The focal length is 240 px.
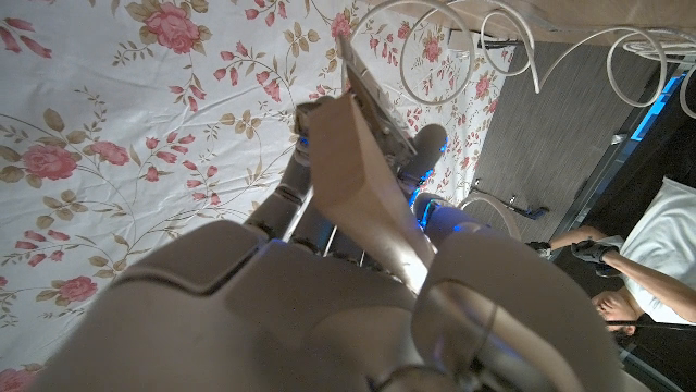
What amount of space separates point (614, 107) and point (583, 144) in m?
0.218

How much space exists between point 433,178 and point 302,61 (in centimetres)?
61.9

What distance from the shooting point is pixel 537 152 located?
1.707 meters

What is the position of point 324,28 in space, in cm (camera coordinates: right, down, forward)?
(-5.4, -31.5, 47.0)

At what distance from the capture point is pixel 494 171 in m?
1.966

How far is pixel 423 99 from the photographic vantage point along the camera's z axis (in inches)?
28.38

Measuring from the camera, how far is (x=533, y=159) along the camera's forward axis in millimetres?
1739

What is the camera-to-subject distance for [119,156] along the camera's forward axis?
0.381m

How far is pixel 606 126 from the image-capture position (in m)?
1.421

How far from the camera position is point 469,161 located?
104.5cm

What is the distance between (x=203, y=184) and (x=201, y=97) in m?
0.150

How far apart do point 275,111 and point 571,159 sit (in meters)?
1.916

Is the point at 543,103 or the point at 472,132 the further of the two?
the point at 543,103

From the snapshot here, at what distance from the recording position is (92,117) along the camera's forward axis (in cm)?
34.4

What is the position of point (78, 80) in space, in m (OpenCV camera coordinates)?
(-0.366, -0.153, 0.323)

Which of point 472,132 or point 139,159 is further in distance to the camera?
point 472,132

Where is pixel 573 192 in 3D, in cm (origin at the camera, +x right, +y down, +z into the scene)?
(145.8, -7.4, 159.2)

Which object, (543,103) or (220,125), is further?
(543,103)

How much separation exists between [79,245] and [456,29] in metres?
0.947

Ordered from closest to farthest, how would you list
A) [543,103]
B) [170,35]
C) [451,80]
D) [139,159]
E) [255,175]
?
[170,35]
[139,159]
[255,175]
[451,80]
[543,103]

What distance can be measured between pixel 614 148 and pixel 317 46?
184.5 centimetres

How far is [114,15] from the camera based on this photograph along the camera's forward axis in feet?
1.031

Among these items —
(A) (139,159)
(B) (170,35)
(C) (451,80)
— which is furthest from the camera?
(C) (451,80)
